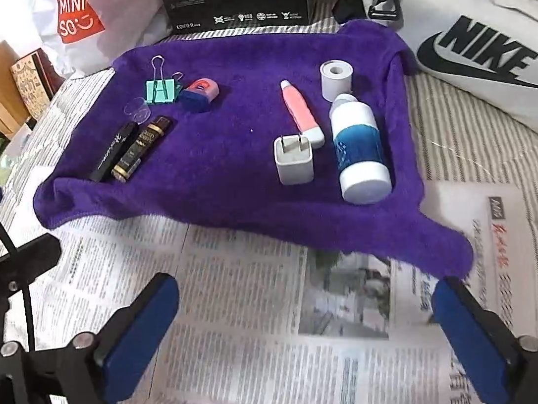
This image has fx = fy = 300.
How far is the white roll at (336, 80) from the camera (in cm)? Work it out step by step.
Physical size ≈ 2.7 cm
Opposite edges: (321, 82), (352, 79)
Size in pixels = √((352 - 321)² + (82 - 79)²) = 31 px
Distance = focal length × physical size / size in pixels = 300 × 2.7 / 31 = 26.1 cm
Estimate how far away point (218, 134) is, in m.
0.27
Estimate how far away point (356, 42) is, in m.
0.29
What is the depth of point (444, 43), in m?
0.25
